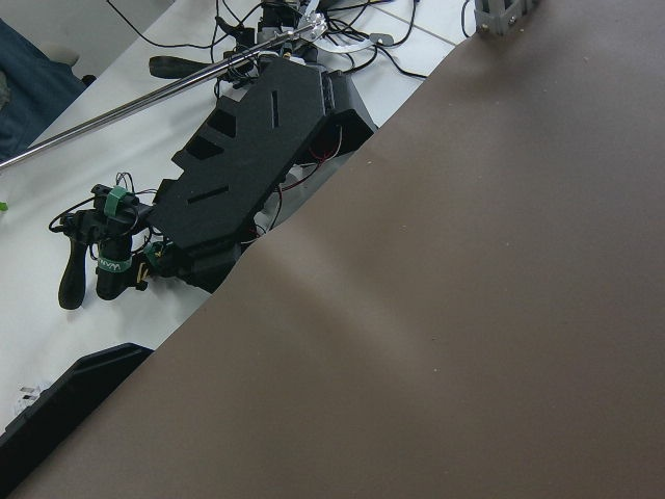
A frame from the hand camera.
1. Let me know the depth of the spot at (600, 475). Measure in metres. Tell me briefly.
It's roughly 0.304 m from the lens.
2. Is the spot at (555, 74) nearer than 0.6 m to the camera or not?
yes
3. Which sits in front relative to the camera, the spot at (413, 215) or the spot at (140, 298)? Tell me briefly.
Looks like the spot at (413, 215).
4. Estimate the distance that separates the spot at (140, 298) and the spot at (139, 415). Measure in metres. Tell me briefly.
Somewhere around 0.236 m.
